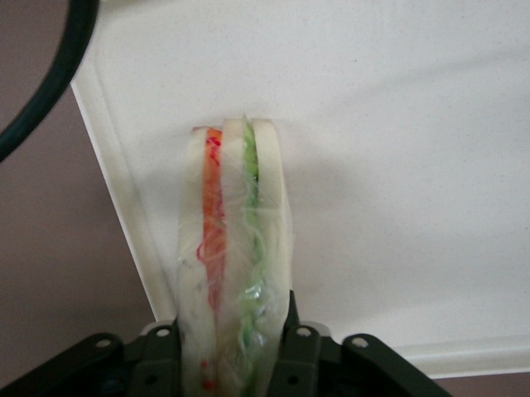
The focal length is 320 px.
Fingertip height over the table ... 5 centimetres
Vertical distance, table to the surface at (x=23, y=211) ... 0 centimetres
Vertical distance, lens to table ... 19 centimetres
